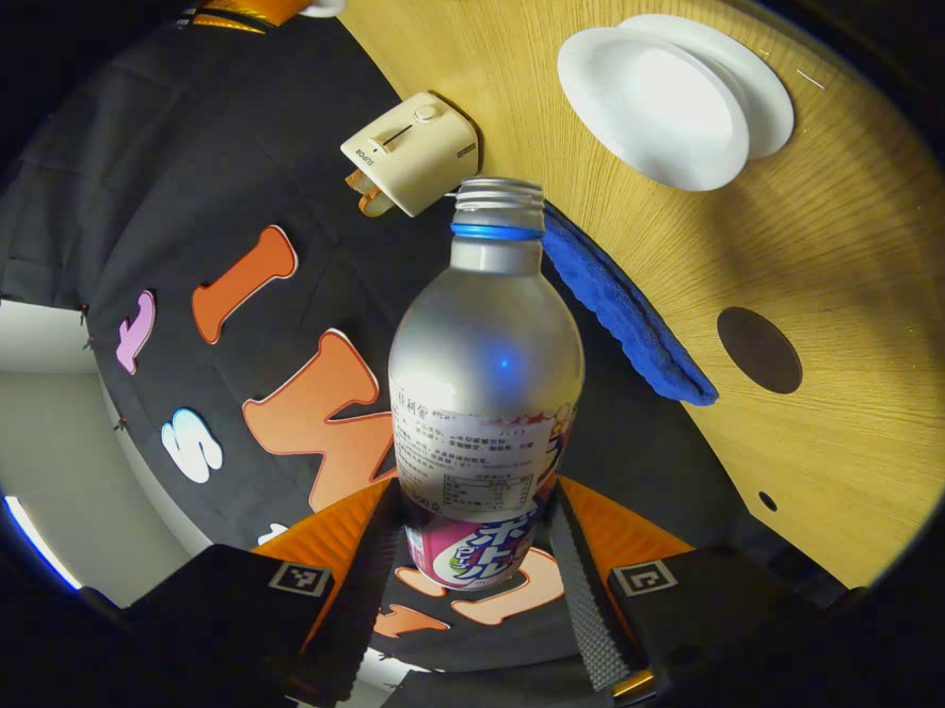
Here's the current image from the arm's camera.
> Please work out how wide the bottle is. Answer in cm. Reply in plain English.
Probably around 5.5 centimeters.
> Judging from the image, how far is the bottle at (484, 361) from the blue cloth at (651, 342) (cm)? Reply in plain English.
It comes to 33.1 centimeters.
> depth from camera for the bottle
Answer in cm. Reply in plain English.
It's 8.2 centimeters away.
> What depth does the camera see the blue cloth at (cm)? Reply in plain English.
Roughly 34.4 centimeters from the viewpoint.
